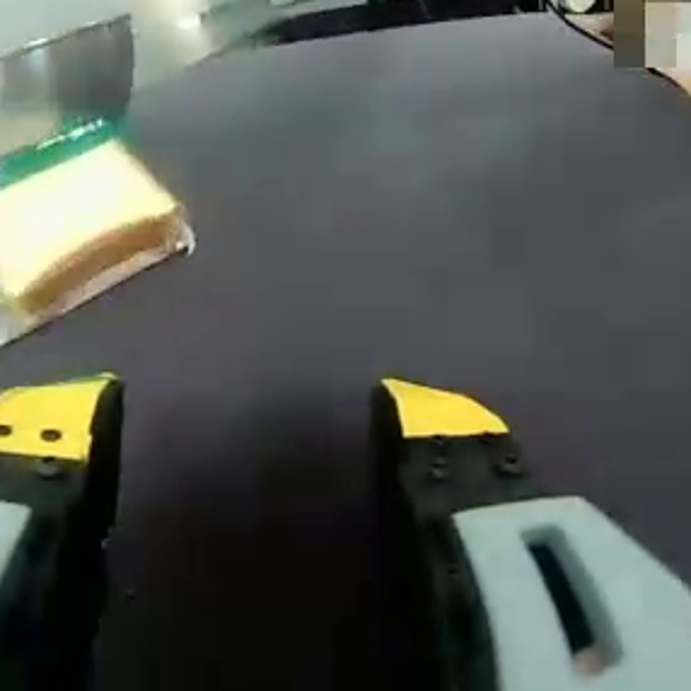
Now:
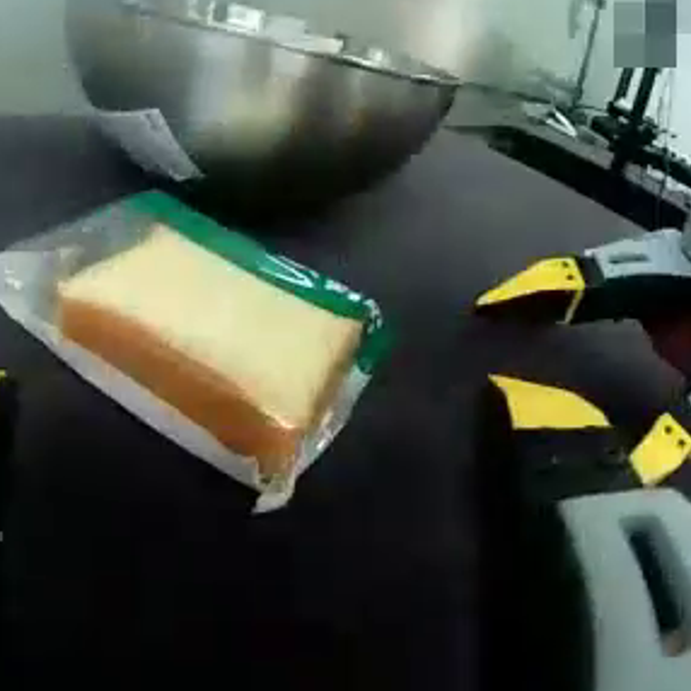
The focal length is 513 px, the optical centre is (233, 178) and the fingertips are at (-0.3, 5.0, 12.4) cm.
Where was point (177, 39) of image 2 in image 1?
out of view
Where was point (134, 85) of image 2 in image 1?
out of view
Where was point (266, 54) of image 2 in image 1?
out of view
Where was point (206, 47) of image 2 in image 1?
out of view
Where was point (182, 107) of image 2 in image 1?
out of view
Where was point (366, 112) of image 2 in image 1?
[56, 77]
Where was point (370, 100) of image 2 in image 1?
[56, 66]
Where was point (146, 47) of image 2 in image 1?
out of view
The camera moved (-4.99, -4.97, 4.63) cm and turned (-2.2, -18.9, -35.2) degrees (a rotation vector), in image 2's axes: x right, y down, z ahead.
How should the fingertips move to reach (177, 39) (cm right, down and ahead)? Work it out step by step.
Match in image 1: out of view, so can't triangulate
Depth by eye ≈ 23.3 cm
Right of the camera ≈ -2.6 cm
Down from the camera ≈ -6.5 cm
From the fingertips = (right, down, depth) - fingertips = (-2.6, -6.5, 23.3) - (-0.3, 5.0, 12.4) = (-2.3, -11.5, 10.9) cm
Is that point where the fingertips would close? no
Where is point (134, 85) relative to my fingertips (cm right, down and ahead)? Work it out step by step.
Match in image 1: out of view, so can't triangulate
Depth by eye ≈ 25.8 cm
Right of the camera ≈ -5.1 cm
Down from the camera ≈ -4.8 cm
From the fingertips = (right, down, depth) - fingertips = (-5.1, -4.8, 25.8) - (-0.3, 5.0, 12.4) = (-4.8, -9.8, 13.4) cm
Is that point where the fingertips would close? no
